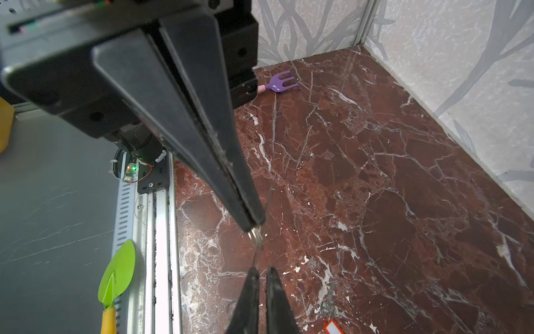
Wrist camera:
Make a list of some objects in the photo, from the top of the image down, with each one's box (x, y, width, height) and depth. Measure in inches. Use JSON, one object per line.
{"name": "purple toy fork", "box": [258, 71, 40, 23], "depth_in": 23.0}
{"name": "green toy trowel", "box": [98, 240, 37, 94], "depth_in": 13.4}

